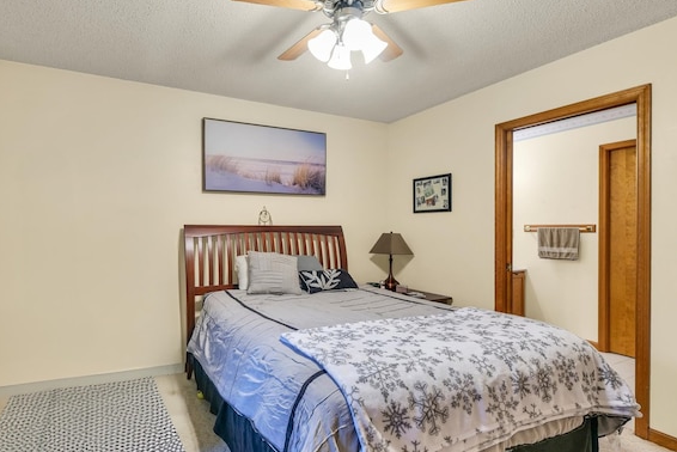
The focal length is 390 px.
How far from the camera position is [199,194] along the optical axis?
3.58 m

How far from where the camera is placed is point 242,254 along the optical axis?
3.63 meters

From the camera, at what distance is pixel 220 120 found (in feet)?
12.0

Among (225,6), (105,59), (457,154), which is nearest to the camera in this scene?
(225,6)

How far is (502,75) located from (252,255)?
8.25ft

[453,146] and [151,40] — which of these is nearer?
[151,40]

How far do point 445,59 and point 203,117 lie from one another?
2134mm

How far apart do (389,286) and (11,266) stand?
3.16 m

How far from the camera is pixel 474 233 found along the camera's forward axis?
3.58m

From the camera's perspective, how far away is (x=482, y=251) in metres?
3.50

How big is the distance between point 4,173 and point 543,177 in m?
5.18

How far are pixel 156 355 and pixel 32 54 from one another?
8.13ft

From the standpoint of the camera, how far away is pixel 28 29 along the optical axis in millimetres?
2406

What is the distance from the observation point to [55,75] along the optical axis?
3.03 m

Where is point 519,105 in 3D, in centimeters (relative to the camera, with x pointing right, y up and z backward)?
(144, 96, -319)

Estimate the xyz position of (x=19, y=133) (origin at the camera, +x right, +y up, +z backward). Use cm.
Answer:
(-239, 70, -292)

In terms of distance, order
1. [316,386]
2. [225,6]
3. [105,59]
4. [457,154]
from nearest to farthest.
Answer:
1. [316,386]
2. [225,6]
3. [105,59]
4. [457,154]

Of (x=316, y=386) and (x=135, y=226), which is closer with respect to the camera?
(x=316, y=386)

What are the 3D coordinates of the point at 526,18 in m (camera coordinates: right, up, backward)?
(1.10, 1.21, -2.33)

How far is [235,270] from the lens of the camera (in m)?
3.54

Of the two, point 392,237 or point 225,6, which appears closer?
point 225,6

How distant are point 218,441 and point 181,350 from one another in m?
1.34

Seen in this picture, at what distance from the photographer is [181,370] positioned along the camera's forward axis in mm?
3428
